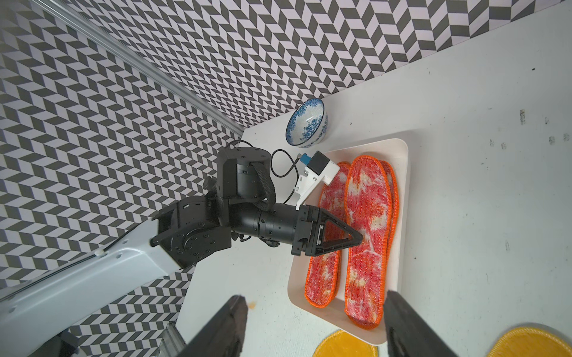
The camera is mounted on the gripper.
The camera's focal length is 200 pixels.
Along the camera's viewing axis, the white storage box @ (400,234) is 11in out.
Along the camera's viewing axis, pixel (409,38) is 14in out.
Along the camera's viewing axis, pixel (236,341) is 3in out.
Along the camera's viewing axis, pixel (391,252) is 12in out.
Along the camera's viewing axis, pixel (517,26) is 12in out.
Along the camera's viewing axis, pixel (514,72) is 11in out.
